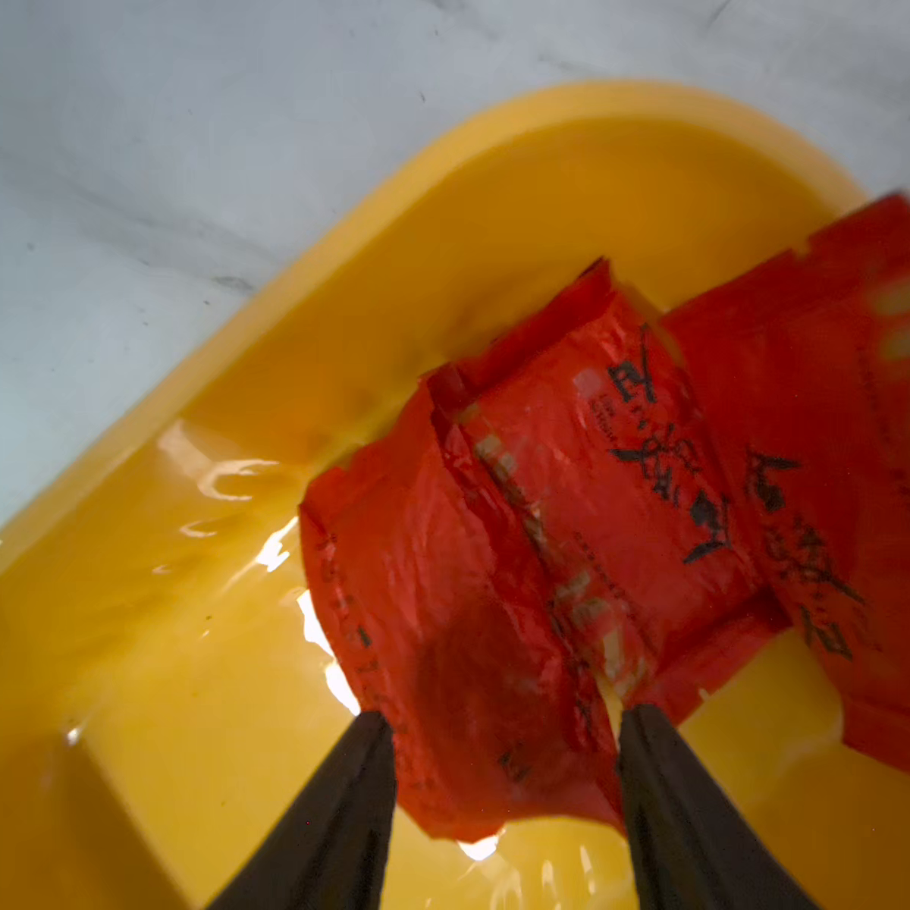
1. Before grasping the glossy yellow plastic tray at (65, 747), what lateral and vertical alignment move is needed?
12.4 cm left / 4.7 cm down
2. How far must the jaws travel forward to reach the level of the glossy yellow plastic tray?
2.9 cm
